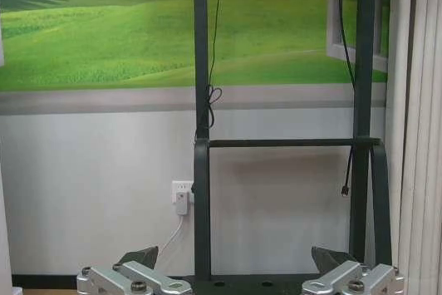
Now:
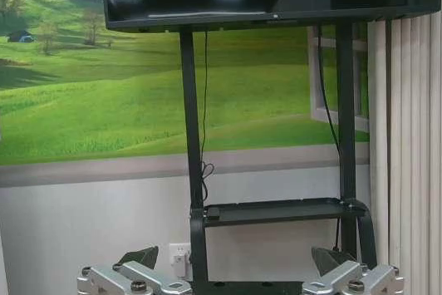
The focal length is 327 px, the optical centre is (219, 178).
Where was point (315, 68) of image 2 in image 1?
[333, 0]
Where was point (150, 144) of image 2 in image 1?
[157, 75]
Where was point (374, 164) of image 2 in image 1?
[391, 102]
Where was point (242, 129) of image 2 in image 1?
[253, 63]
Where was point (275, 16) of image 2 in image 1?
out of view
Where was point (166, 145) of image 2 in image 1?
[174, 77]
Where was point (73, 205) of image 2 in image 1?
[75, 137]
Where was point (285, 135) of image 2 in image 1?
[298, 72]
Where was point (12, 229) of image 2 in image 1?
[13, 159]
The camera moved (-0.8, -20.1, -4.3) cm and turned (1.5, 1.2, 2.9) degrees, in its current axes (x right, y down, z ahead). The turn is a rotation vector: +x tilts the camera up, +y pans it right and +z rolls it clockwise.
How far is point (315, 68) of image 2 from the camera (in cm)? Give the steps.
In image 1: (333, 0)
Lens distortion: small
With the camera's turn undone = (333, 0) rotated by (-1.5, -1.2, -2.9) degrees = (315, 7)
Disparity in y = 7 - 68 = -61 px
Pixels from centre = 7 - 178 = -171 px
Depth = (focal length × move down - pixels from centre × move ahead) / disparity = (327 × (-20.1) - (-171) × (-4.3)) / (-61) = (-6572.7 - 735.3) / (-61) = -7308 / (-61) = 119.8 cm
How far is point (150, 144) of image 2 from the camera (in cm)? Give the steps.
In image 1: (157, 75)
Lens distortion: small
With the camera's turn undone = (157, 75) rotated by (-1.5, -1.2, -2.9) degrees = (145, 87)
Disparity in y = 87 - 144 = -57 px
Pixels from centre = 87 - 178 = -91 px
Depth = (focal length × move down - pixels from centre × move ahead) / disparity = (327 × (-20.1) - (-91) × (-4.3)) / (-57) = (-6572.7 - 391.3) / (-57) = -6964 / (-57) = 122.2 cm
